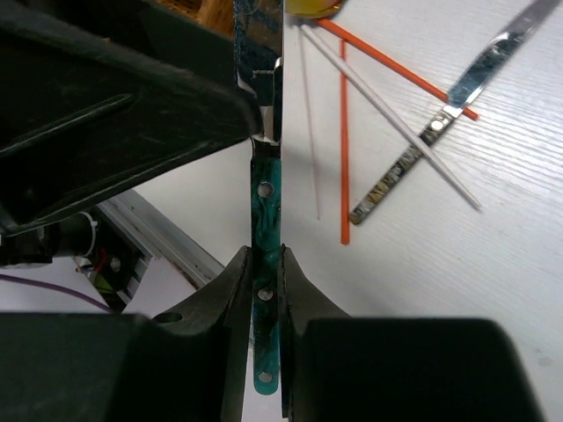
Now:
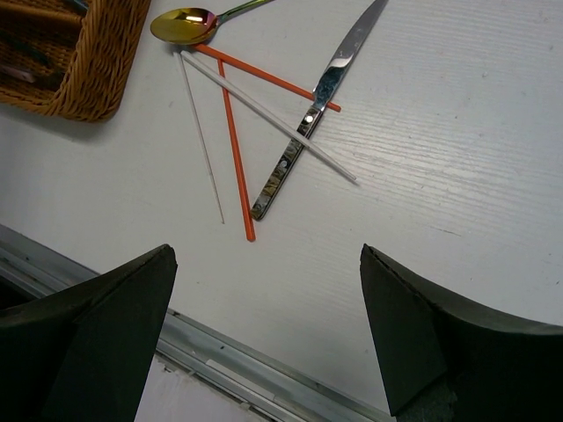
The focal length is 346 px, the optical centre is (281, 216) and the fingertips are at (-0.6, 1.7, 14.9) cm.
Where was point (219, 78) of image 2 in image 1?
[339, 61]
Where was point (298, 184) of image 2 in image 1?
[408, 193]
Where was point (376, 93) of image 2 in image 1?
[530, 105]
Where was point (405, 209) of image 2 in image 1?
[535, 251]
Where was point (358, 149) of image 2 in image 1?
[489, 169]
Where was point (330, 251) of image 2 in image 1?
[429, 276]
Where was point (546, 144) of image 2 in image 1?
out of view
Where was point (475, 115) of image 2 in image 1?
out of view
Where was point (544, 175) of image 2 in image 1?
out of view
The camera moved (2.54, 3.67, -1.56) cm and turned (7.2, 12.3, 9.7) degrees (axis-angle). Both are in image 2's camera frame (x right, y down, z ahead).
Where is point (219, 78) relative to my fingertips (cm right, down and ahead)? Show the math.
Same point in image 1: (339, 61)
Lens distortion: small
With the camera's turn undone = (339, 61) rotated by (-7.2, -12.3, -9.7) degrees = (242, 110)
Parallax in y = 110 - 78 = 32 px
Pixels from centre = 110 - 216 = -106 px
Depth = (focal length · move down - pixels from centre · move ahead) / parallax = (346 · 3.67 - (-106) · (-1.56)) / 32 = (1269.82 - 165.36) / 32 = 1104.46 / 32 = 34.5 cm
Right of the camera = (x - centre x) · depth / focal length = (219 - 281) · 34.5 / 346 = -6.2 cm
Down from the camera = (y - centre y) · depth / focal length = (78 - 216) · 34.5 / 346 = -13.8 cm
From the fingertips = (right, down, depth) - fingertips = (-6.2, -13.8, 34.5) - (-0.6, 1.7, 14.9) = (-5.6, -15.5, 19.6) cm
Would closing now pinch that exact spot? no
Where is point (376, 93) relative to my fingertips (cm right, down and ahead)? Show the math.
Same point in image 1: (530, 105)
Lens distortion: small
With the camera's turn undone = (530, 105) rotated by (-7.2, -12.3, -9.7) degrees = (410, 132)
Parallax in y = 132 - 93 = 39 px
Pixels from centre = 132 - 216 = -84 px
Depth = (focal length · move down - pixels from centre · move ahead) / parallax = (346 · 3.67 - (-84) · (-1.56)) / 39 = (1269.82 - 131.04) / 39 = 1138.78 / 39 = 29.2 cm
Right of the camera = (x - centre x) · depth / focal length = (376 - 281) · 29.2 / 346 = 8.0 cm
Down from the camera = (y - centre y) · depth / focal length = (93 - 216) · 29.2 / 346 = -10.4 cm
From the fingertips = (right, down, depth) - fingertips = (8.0, -10.4, 29.2) - (-0.6, 1.7, 14.9) = (8.6, -12.1, 14.3) cm
Would closing now pinch that exact spot? no
